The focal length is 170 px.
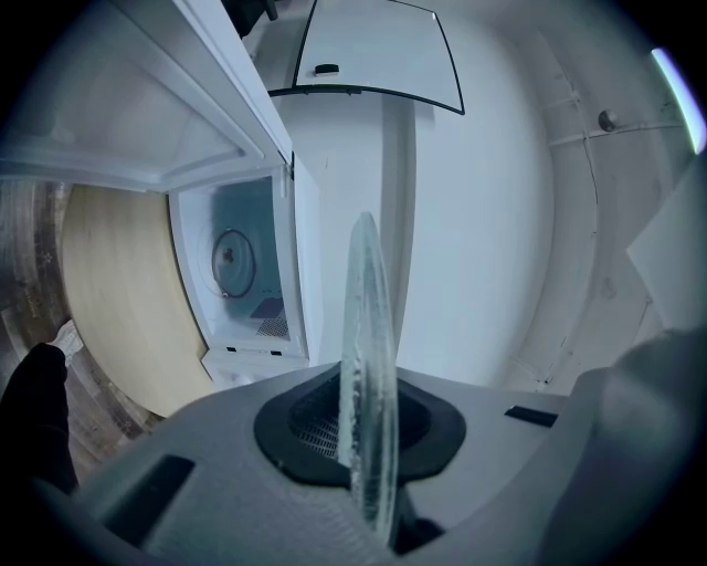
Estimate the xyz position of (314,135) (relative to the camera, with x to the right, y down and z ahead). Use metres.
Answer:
(-0.238, -0.890, 0.809)

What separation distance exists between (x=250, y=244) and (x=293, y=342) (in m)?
0.347

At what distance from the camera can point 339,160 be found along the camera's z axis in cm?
87.4

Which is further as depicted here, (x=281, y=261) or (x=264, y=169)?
(x=281, y=261)

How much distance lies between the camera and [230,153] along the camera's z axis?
131 mm

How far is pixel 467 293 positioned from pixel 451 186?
0.723 metres

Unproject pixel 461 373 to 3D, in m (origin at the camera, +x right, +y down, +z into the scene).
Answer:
(1.000, 0.854, 1.275)

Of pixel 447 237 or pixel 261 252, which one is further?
pixel 447 237

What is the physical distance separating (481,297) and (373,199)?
1.044 metres

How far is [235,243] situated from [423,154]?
1030 millimetres

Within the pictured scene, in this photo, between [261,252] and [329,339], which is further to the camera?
[329,339]

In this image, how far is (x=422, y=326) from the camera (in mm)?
1071

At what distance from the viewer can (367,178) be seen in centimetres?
92.0

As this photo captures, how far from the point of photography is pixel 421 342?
1.107 m

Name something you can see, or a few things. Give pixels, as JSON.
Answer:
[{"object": "plate", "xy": [369, 364]}]

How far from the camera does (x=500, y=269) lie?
1.020 m

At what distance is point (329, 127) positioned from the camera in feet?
2.640

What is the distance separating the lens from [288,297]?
0.859 feet
